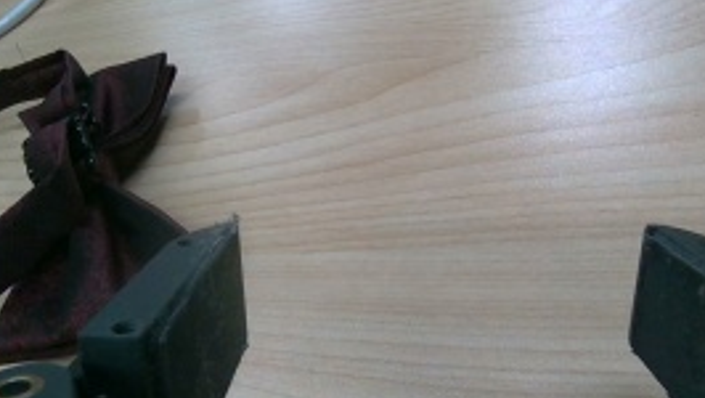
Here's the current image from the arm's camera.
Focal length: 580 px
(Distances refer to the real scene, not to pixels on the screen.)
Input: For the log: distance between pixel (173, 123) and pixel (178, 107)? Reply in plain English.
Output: The direct distance between pixel (173, 123) and pixel (178, 107) works out to 0.9 cm.
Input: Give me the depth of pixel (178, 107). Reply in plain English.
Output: Pixel (178, 107) appears at a camera distance of 22.7 cm.
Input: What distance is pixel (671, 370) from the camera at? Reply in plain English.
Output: Pixel (671, 370) is at a depth of 8.3 cm.
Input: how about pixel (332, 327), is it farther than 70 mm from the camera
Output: yep
